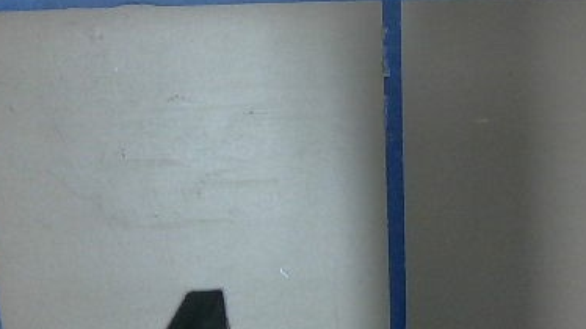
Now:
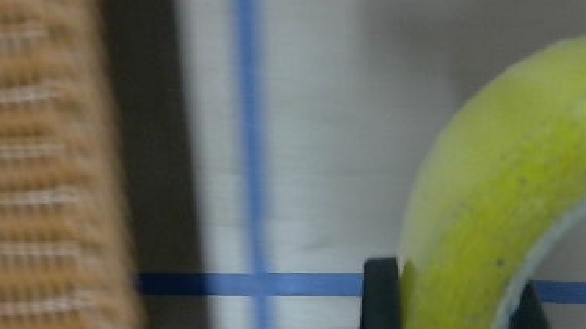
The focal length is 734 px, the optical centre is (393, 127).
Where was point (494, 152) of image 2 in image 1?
out of view
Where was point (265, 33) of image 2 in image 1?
out of view
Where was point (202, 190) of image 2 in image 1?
out of view
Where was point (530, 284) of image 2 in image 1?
on the gripper
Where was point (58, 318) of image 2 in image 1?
out of view
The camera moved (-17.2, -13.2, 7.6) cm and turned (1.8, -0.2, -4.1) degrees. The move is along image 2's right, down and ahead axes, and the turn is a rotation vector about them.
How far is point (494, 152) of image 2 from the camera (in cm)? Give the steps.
Match in image 1: out of view, so can't triangulate
Depth by eye: about 12.1 cm
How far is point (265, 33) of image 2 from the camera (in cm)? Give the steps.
Match in image 1: out of view, so can't triangulate
Depth by eye: about 28.0 cm
